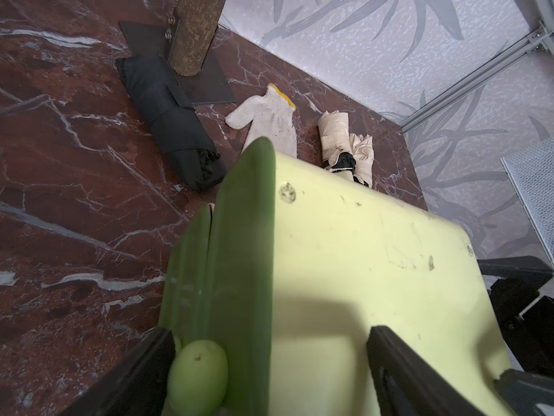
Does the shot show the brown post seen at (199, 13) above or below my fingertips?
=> above
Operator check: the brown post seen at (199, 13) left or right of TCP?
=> left
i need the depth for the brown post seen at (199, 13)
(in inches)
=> 11.8 inches
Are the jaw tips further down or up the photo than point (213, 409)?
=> up
